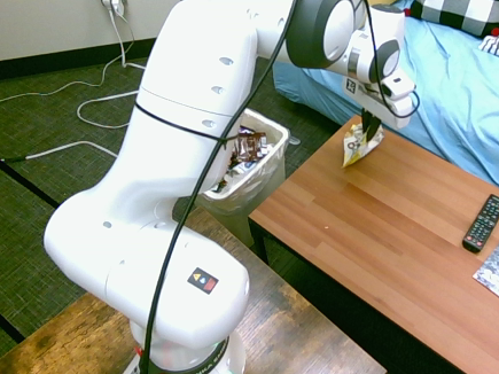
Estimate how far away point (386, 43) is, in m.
0.864
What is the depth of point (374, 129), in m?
1.088
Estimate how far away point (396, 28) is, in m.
0.901
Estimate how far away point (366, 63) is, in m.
0.857
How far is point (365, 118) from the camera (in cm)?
109.8
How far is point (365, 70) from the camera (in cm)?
86.5
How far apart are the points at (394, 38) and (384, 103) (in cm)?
16.8
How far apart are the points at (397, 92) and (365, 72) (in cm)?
11.7
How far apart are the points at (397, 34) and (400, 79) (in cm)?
10.5
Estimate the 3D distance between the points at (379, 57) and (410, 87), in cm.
15.0
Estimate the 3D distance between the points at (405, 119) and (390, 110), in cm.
3.9
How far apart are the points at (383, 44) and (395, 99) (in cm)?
14.3
